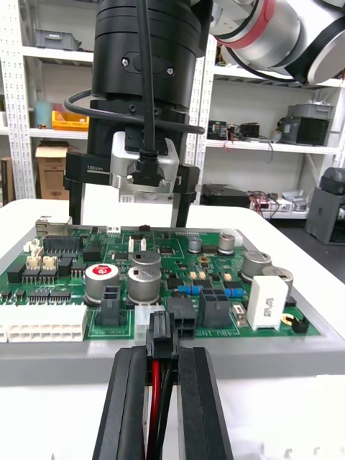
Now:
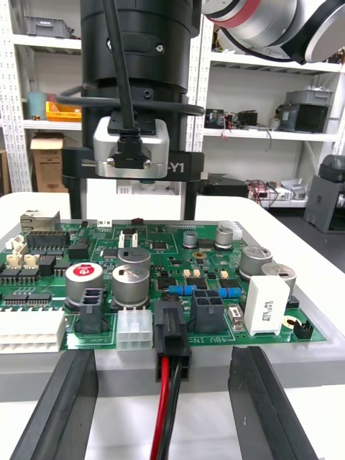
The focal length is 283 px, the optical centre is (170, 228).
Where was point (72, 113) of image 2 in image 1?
[78, 123]
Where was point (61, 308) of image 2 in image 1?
[82, 303]
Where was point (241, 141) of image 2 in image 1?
[243, 153]
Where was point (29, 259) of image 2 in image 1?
[47, 261]
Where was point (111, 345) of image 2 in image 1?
[129, 336]
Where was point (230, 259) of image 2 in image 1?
[232, 263]
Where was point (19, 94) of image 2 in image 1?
[26, 103]
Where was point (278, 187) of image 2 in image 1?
[279, 199]
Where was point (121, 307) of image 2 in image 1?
[137, 304]
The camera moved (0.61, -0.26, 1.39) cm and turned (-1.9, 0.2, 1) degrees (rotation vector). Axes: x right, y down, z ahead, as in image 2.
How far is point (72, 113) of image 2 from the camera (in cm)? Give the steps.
Same point in image 1: (78, 123)
Lens distortion: small
Without the rotation = (78, 123) rotated by (1.9, -0.2, -1) degrees = (74, 114)
Shift in x = 74 - 72 = 2 px, too small to triangulate
Depth ≈ 225.0 cm
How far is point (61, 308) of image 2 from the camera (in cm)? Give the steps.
Same point in image 1: (82, 303)
Lens distortion: small
Without the rotation = (82, 303) rotated by (1.9, -0.2, -1) degrees = (83, 295)
Shift in x = 83 - 61 = 22 px
Pixels from centre = 83 - 170 = -87 px
Depth = (focal length * move right - pixels from centre * move ahead) / shift = (283 * 0.61 - (-87) * 1.39) / 22 = (172.63 - (-120.93)) / 22 = 293.56 / 22 = 13.3 cm
